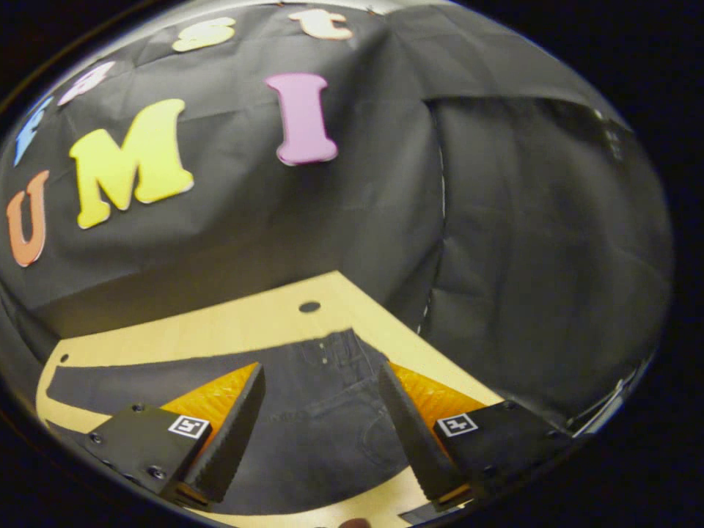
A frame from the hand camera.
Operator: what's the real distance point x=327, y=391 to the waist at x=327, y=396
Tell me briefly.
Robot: The waist at x=327, y=396 lies at a distance from point x=327, y=391 of about 1.1cm.
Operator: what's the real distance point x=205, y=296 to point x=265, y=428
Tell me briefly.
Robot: Point x=265, y=428 lies at a distance from point x=205, y=296 of about 45.9cm.
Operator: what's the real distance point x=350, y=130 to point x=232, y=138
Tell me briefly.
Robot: Point x=232, y=138 lies at a distance from point x=350, y=130 of about 32.4cm.
